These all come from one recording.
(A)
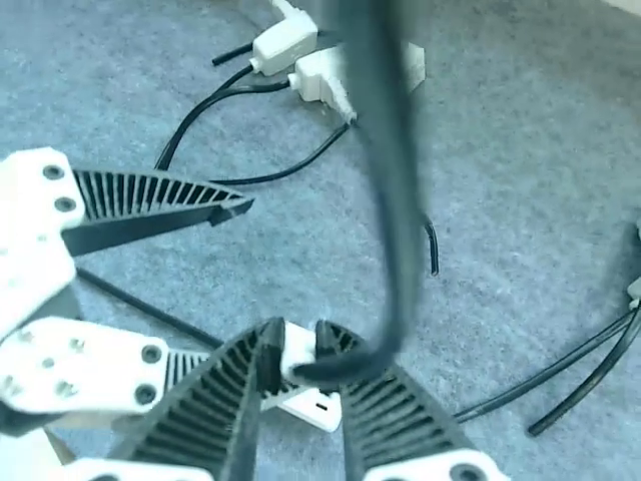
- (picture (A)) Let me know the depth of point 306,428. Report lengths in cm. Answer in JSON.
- {"value_cm": 24.0}
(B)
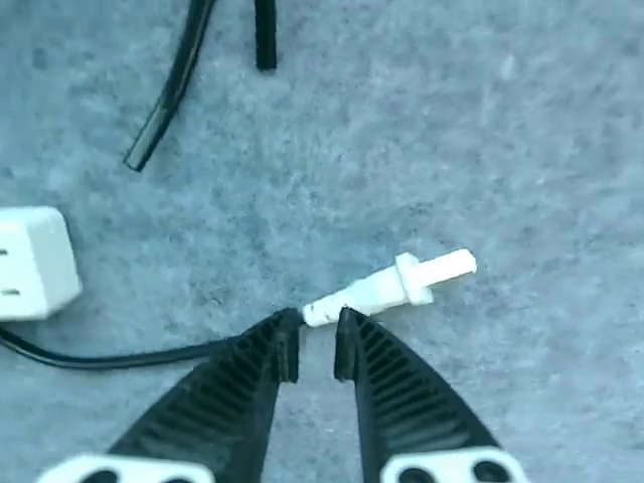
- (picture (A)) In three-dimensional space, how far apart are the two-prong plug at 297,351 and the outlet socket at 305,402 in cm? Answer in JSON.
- {"value_cm": 12.0}
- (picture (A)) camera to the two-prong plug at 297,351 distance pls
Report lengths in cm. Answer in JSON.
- {"value_cm": 11.8}
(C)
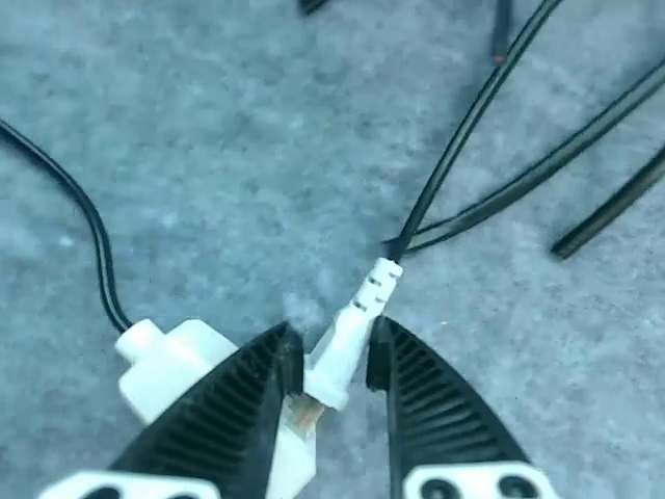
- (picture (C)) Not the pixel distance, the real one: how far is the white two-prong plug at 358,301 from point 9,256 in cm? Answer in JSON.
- {"value_cm": 9.9}
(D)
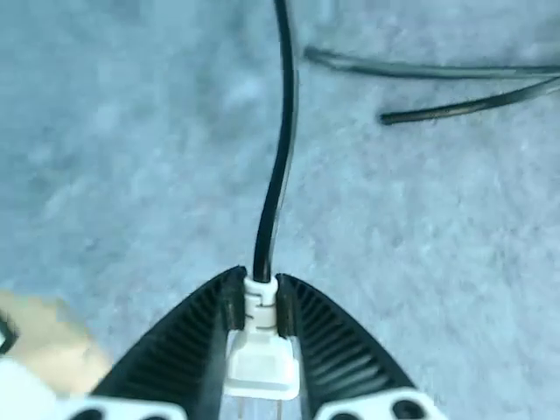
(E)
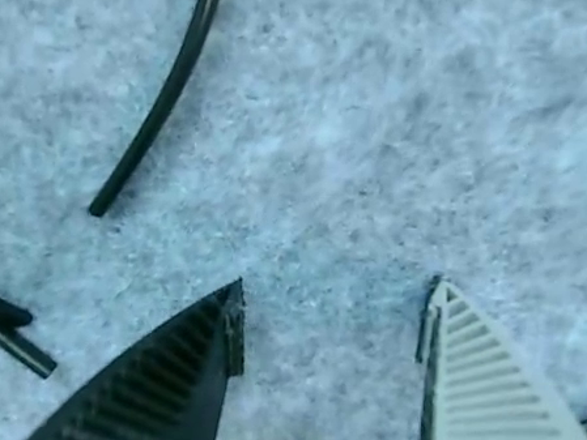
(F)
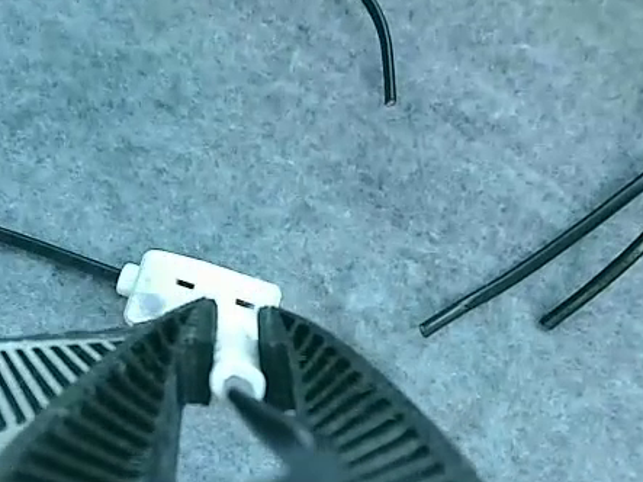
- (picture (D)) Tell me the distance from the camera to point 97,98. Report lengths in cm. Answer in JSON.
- {"value_cm": 15.1}
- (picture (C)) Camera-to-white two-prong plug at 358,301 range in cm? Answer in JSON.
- {"value_cm": 12.8}
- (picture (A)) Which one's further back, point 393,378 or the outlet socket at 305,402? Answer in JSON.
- {"value": "outlet socket at 305,402"}
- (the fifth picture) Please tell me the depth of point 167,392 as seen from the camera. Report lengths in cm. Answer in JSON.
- {"value_cm": 9.3}
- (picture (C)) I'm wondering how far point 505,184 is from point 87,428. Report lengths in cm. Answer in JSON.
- {"value_cm": 13.8}
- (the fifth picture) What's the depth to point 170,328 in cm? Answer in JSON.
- {"value_cm": 10.6}
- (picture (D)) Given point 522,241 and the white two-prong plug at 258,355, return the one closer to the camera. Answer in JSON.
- {"value": "white two-prong plug at 258,355"}
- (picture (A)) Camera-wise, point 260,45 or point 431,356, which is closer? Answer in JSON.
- {"value": "point 431,356"}
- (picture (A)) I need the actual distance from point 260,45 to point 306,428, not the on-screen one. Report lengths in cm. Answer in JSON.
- {"value_cm": 25.7}
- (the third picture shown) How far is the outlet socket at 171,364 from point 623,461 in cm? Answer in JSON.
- {"value_cm": 13.0}
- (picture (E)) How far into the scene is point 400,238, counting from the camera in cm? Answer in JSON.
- {"value_cm": 11.4}
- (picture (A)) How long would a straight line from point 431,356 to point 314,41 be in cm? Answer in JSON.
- {"value_cm": 24.6}
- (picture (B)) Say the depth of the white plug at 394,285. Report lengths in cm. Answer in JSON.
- {"value_cm": 13.6}
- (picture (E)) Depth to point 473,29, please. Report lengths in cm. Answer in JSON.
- {"value_cm": 10.0}
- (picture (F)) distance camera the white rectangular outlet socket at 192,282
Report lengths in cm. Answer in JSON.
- {"value_cm": 22.7}
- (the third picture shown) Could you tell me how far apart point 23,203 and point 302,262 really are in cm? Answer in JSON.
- {"value_cm": 8.0}
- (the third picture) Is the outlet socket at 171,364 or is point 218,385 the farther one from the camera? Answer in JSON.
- {"value": "outlet socket at 171,364"}
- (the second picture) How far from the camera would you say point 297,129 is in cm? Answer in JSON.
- {"value_cm": 13.3}
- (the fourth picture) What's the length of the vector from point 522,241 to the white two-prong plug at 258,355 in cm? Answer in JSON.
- {"value_cm": 17.9}
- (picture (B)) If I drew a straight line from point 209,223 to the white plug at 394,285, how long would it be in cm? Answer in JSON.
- {"value_cm": 6.0}
